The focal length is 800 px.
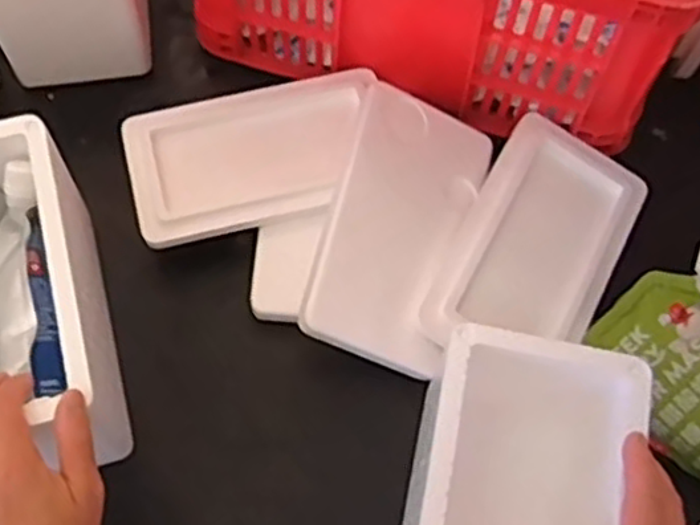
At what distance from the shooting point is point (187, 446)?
608 mm

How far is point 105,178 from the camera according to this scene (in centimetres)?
69.7

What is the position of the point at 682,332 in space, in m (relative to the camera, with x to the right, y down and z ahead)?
(0.241, 0.051, 0.594)

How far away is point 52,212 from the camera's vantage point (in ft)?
1.756

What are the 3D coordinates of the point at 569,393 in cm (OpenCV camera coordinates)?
(15.5, 9.3, 57.4)

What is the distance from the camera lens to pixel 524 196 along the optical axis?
0.661 meters

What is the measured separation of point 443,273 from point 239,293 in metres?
0.167

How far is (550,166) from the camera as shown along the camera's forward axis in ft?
2.206

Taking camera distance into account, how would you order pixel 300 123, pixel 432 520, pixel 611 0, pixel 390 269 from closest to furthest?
pixel 432 520, pixel 611 0, pixel 390 269, pixel 300 123

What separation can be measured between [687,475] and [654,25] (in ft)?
1.062

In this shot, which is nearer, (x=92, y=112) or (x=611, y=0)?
(x=611, y=0)

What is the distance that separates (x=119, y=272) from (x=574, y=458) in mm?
382

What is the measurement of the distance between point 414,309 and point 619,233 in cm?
19.1

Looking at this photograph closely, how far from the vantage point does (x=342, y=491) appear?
615 mm

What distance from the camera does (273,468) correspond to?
61.4 centimetres

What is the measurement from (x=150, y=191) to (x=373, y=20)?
0.231 metres

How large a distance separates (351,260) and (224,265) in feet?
0.397

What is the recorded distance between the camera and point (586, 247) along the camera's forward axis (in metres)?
0.648

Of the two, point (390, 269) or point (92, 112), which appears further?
point (92, 112)

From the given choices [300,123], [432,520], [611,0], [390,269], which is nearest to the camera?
[432,520]

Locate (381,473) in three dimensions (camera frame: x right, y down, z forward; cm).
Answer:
(2.4, 16.5, 62.3)

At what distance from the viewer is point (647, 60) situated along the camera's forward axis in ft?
2.012

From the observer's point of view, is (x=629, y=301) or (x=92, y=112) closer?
(x=629, y=301)
